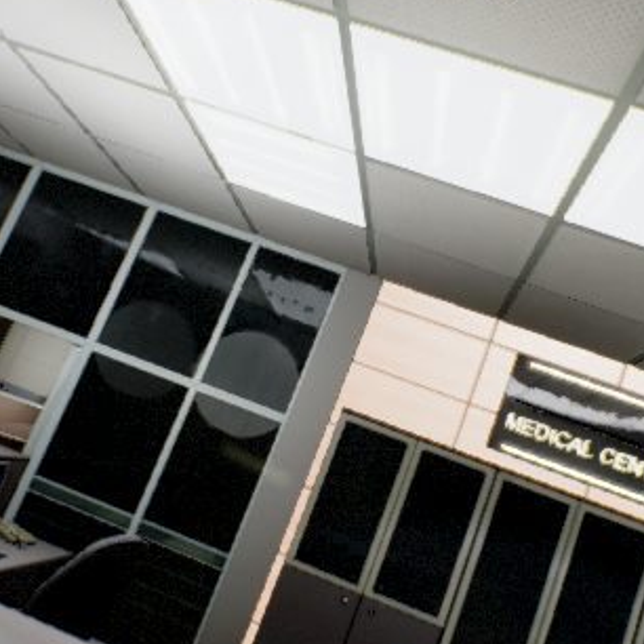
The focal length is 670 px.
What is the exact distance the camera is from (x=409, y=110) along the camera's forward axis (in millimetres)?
2764

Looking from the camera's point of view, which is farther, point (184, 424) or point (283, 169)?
point (184, 424)

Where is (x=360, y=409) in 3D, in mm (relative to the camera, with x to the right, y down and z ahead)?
(309, 666, 5039)

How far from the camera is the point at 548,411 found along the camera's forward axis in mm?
4744

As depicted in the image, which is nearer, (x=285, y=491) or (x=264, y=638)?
(x=264, y=638)

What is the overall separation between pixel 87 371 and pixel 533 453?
3461 mm

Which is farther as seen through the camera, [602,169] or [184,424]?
[184,424]

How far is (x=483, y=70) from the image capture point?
2.33 metres

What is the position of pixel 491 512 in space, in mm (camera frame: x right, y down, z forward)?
(1101, 1232, 4231)

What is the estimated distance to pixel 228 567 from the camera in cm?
485

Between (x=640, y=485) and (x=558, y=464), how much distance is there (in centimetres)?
59

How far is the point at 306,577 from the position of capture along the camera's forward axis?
4274mm

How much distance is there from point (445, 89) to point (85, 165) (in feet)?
12.2

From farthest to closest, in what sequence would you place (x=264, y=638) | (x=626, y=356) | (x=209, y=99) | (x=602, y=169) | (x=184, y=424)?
(x=184, y=424) → (x=626, y=356) → (x=264, y=638) → (x=209, y=99) → (x=602, y=169)

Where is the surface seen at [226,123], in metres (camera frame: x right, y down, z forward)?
(-0.49, -1.04, 3.61)

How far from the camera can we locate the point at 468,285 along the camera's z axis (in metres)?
4.55

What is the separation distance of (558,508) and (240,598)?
231 centimetres

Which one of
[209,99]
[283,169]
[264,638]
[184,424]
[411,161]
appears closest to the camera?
[411,161]

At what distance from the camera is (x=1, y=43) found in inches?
149

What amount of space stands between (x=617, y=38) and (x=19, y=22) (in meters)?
2.85

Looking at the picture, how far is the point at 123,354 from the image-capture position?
5362 mm

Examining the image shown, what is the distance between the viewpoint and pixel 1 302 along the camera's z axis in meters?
5.62

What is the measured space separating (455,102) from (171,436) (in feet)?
11.5
